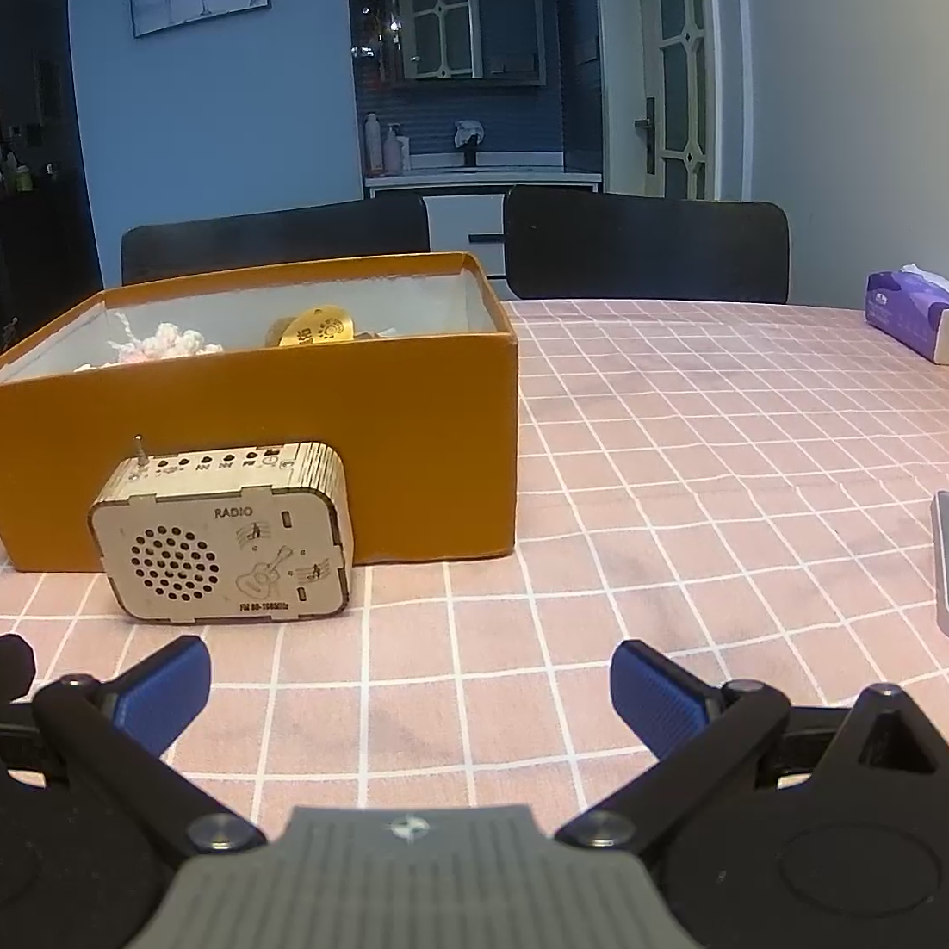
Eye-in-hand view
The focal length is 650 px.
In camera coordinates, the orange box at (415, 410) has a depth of 28.2 cm.
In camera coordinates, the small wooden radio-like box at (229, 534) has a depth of 26.5 cm.
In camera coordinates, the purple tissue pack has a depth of 53.7 cm.
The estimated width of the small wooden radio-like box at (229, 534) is 7.8 cm.
